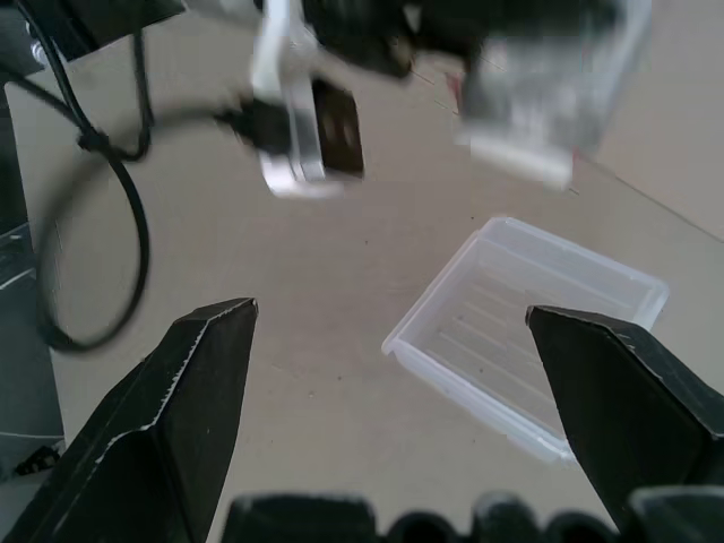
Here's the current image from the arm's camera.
How far into the scene is the spot at pixel (662, 450), counting from the camera in millimeters?

65

How much distance lies between the spot at pixel (606, 413) and the spot at pixel (662, 450), point to point in millimeters?

11

How far is the spot at pixel (576, 337) from where the picture was taken in millimeters?

85

Let me know whether the spot at pixel (597, 479) is farther from the camera than 40 mm.

yep

Checking: how far is the spot at pixel (701, 474) from the spot at pixel (348, 474) in millimeters?

196

Compared with the spot at pixel (701, 474), is the spot at pixel (348, 474) closer to the camera?

nope

